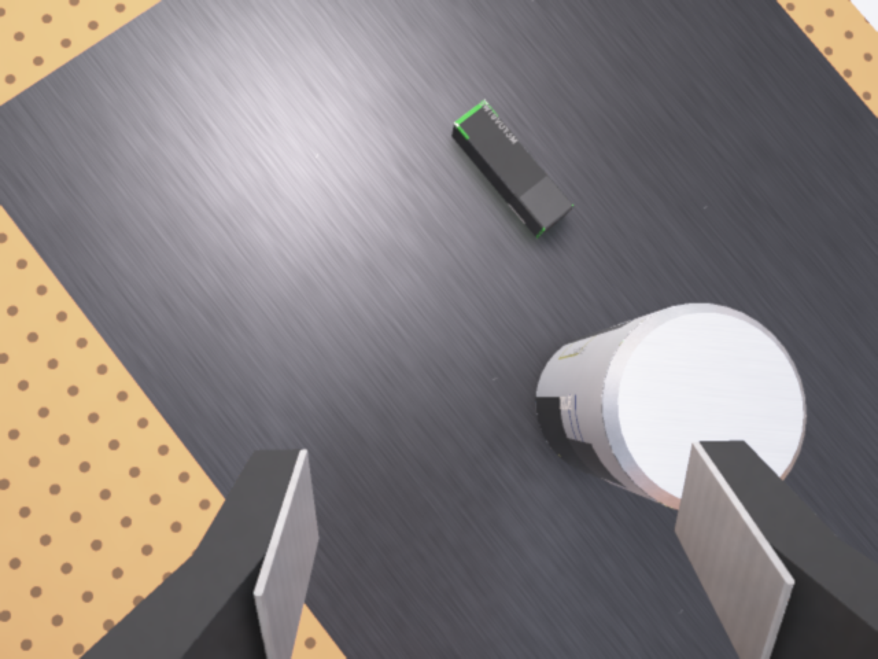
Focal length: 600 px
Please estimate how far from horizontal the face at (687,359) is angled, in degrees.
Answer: 0°.
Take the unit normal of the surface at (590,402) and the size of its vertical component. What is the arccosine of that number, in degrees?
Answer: 90°.
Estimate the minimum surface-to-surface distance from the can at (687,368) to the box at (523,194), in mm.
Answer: 58 millimetres.
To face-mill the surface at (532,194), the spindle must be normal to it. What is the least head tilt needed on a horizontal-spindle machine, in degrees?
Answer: 90°.
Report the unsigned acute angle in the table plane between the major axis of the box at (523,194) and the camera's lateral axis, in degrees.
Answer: 51°.
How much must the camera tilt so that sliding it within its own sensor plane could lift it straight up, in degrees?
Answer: 82°.
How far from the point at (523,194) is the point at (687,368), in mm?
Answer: 136 millimetres.
